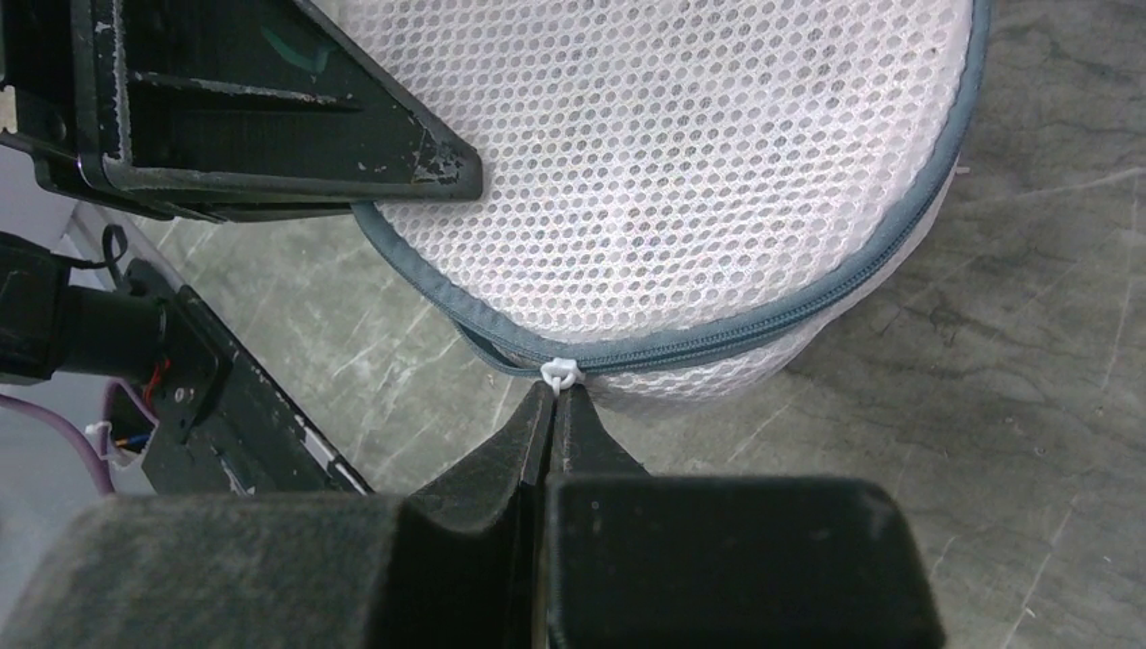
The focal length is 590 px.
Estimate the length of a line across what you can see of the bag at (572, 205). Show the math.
Actual size: about 14.4 cm
Opposite edges: (356, 205), (938, 205)
Apparent size = 938 - 356 = 582 px
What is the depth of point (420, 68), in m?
0.162
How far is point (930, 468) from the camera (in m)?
0.190
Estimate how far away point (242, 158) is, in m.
0.143
